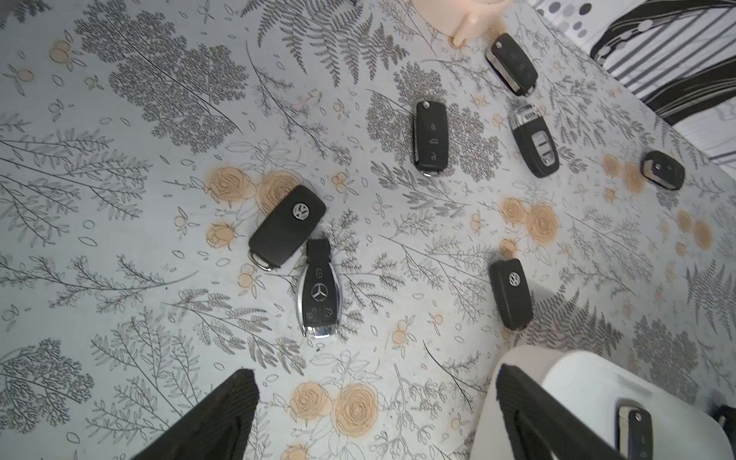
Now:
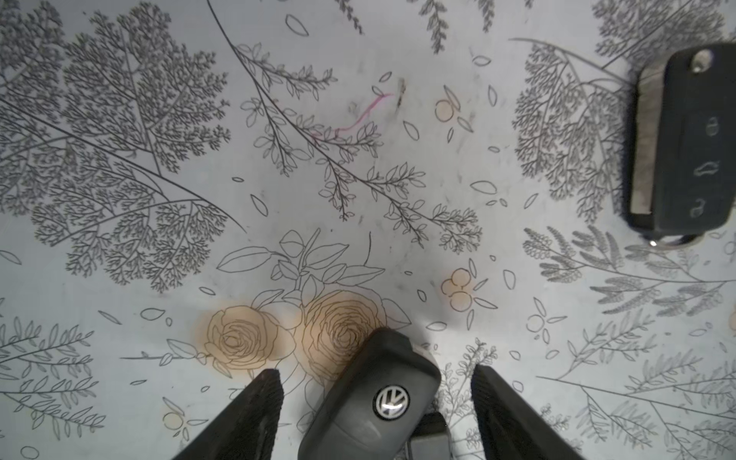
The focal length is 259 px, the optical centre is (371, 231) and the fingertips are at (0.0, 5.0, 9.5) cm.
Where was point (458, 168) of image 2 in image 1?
[342, 130]
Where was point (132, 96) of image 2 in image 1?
[207, 73]
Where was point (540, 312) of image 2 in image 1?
[379, 201]
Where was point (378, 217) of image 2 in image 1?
[305, 142]
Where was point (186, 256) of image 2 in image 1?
[212, 139]
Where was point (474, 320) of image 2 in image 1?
[347, 198]
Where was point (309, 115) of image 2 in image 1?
[281, 96]
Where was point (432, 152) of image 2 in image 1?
[331, 121]
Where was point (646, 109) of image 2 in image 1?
[414, 121]
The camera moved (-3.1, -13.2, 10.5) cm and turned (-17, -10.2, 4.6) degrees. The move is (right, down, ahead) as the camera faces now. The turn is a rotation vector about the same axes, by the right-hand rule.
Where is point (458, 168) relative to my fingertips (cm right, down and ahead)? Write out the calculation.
Match in image 1: (342, 130)
Lens distortion: small, but non-square pixels can throw off triangulation
Estimated depth ≈ 10.2 cm
Right of the camera ≈ 3.4 cm
Down from the camera ≈ -2.3 cm
Offset = (right, down, depth) − fingertips = (3.4, -2.3, 10.2) − (0.0, 5.0, 9.5) = (3.4, -7.3, 0.7) cm
Is that point where the fingertips would close? no
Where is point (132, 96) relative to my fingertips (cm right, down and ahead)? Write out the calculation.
Match in image 1: (207, 73)
Lens distortion: small, but non-square pixels can throw off triangulation
Estimated depth ≈ 8.8 cm
Right of the camera ≈ -8.2 cm
Down from the camera ≈ -4.3 cm
Offset = (right, down, depth) − fingertips = (-8.2, -4.3, 8.8) − (0.0, 5.0, 9.5) = (-8.2, -9.3, -0.7) cm
Is that point where the fingertips would close? no
